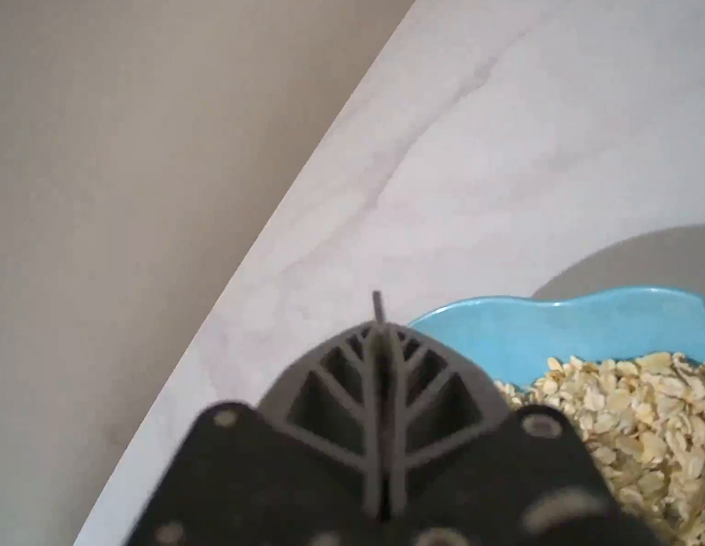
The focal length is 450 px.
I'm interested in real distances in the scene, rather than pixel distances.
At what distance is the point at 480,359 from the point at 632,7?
24.0 centimetres

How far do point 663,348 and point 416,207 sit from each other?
0.822ft

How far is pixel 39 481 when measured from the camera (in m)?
1.118

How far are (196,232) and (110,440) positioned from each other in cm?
59.5

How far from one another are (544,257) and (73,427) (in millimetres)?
1194

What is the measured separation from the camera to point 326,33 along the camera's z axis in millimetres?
779

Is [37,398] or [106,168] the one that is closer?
[106,168]

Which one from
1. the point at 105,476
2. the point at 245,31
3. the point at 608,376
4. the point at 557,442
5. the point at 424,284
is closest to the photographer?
the point at 557,442

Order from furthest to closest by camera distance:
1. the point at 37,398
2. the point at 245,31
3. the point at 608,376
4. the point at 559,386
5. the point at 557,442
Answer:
the point at 37,398
the point at 245,31
the point at 559,386
the point at 608,376
the point at 557,442

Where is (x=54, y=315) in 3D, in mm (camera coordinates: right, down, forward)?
(-623, 99, 923)

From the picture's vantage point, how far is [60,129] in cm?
76.1

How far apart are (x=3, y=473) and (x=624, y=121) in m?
1.503

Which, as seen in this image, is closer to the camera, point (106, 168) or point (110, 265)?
point (106, 168)

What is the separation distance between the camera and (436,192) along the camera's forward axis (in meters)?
0.349

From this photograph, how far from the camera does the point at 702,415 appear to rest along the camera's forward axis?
0.119 meters

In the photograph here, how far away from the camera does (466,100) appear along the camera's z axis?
1.221ft

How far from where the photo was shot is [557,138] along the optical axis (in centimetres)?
25.3

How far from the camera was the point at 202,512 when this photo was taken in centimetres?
5.9

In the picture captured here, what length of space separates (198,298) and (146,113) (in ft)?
1.288

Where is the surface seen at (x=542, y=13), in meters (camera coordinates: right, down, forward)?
(0.157, -0.213, 0.326)

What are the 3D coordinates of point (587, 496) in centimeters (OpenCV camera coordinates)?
(3.2, 3.1, 5.9)

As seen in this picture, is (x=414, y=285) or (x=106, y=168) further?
(x=106, y=168)

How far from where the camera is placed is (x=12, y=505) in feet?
3.755
